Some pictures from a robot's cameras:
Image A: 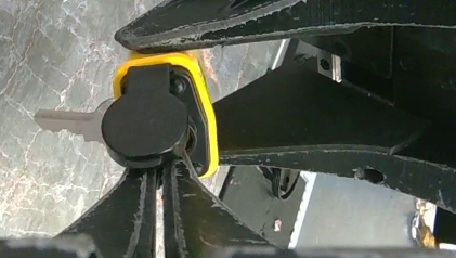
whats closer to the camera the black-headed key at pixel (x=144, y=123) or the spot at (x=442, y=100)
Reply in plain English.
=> The black-headed key at pixel (x=144, y=123).
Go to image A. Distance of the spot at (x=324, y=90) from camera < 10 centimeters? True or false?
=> False.
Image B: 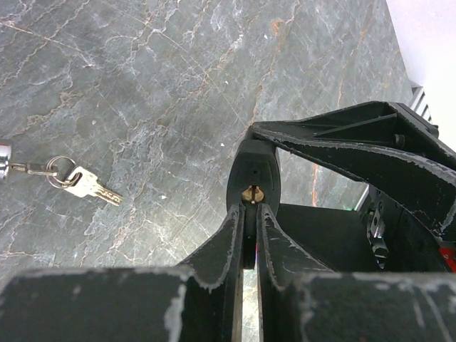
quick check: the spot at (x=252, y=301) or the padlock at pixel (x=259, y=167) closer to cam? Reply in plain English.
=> The spot at (x=252, y=301), it seems.
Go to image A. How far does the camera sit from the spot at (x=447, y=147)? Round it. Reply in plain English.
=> 16 centimeters or so.
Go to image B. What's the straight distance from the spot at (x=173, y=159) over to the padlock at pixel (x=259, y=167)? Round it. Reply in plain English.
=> 11 centimeters or so.
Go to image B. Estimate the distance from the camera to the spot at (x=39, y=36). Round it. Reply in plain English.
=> That's 20 centimeters.
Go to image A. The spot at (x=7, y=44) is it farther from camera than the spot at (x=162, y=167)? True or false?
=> True.
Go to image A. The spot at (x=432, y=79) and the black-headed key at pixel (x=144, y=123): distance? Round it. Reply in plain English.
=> About 10 centimeters.
